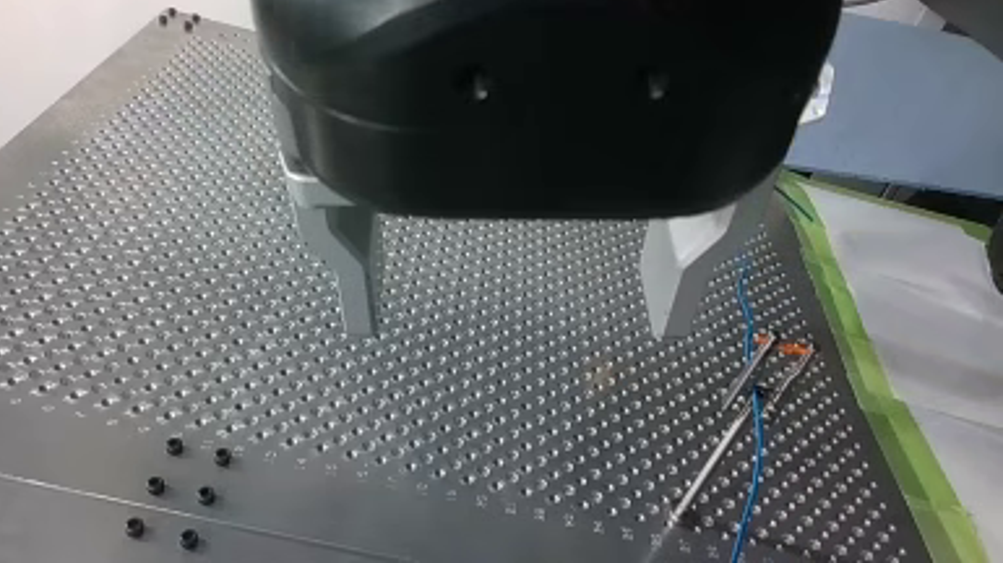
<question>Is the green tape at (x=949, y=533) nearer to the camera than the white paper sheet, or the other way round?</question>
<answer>The green tape is nearer.</answer>
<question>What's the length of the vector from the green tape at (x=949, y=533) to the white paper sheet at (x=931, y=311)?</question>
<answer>I get 35.9 cm.</answer>
